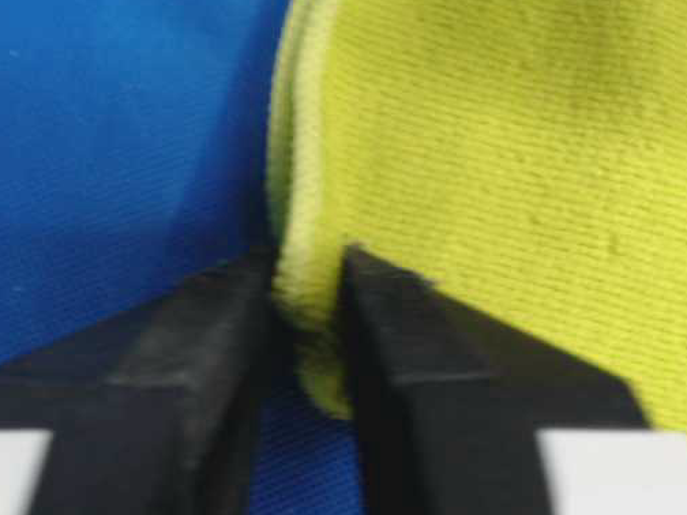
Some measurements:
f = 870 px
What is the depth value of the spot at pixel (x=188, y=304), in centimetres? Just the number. 10.8
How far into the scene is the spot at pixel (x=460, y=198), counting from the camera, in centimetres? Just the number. 16.2
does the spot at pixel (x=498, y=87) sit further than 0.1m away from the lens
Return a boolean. true
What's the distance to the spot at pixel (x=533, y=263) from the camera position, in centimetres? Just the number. 16.0
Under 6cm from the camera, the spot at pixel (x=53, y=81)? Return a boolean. false
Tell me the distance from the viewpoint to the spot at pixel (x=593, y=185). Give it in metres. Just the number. 0.162
